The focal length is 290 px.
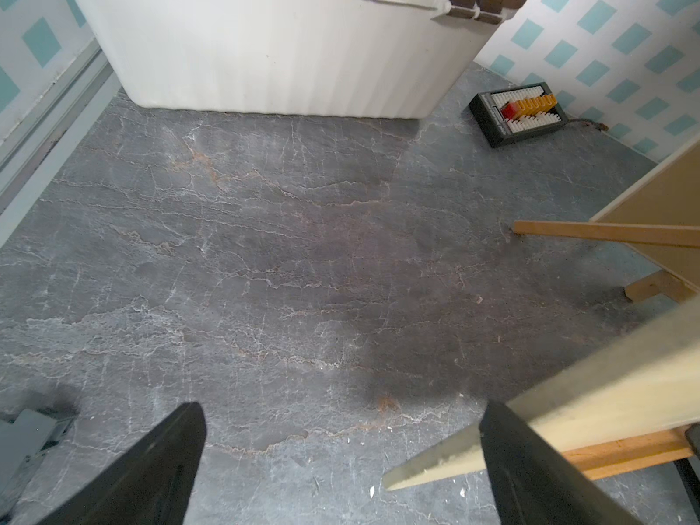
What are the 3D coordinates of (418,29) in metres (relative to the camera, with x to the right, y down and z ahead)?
(0.053, -0.170, 0.225)

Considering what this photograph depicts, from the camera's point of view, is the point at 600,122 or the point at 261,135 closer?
the point at 261,135

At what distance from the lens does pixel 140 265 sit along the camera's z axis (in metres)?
0.217

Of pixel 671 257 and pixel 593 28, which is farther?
pixel 593 28

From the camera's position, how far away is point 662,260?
0.332 m

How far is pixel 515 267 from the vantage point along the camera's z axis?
0.332m

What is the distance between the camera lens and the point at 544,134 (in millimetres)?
417

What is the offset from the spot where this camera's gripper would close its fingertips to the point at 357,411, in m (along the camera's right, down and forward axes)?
(0.009, 0.063, 0.141)

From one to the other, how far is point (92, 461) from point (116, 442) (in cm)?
1.4

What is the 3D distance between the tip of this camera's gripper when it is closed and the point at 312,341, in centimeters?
14.8

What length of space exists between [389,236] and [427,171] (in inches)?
3.75

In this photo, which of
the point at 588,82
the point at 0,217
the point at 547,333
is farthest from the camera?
the point at 588,82

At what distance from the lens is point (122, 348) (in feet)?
0.657

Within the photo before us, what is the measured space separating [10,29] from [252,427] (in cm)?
36.1

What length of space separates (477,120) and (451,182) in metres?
0.109

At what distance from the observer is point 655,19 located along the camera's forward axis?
1.223ft

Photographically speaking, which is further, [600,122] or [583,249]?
[600,122]

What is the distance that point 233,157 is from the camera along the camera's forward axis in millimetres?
265

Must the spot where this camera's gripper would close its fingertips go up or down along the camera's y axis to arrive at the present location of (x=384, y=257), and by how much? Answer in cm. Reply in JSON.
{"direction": "up", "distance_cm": 5.3}

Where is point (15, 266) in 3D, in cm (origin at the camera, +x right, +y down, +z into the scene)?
(-23.1, 0.2, 19.4)

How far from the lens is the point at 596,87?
1.482 feet

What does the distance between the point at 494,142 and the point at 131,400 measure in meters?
0.437

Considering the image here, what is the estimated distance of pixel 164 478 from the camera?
0.078 meters

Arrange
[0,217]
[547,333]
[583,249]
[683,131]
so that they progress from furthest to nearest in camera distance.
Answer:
1. [683,131]
2. [583,249]
3. [547,333]
4. [0,217]

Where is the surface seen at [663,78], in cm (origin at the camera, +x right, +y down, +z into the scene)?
(44.6, -24.6, 42.4)

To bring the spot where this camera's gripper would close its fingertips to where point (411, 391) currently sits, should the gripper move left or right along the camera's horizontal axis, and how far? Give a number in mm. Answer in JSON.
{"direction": "right", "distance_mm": 55}

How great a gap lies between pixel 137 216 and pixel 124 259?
3.4 cm
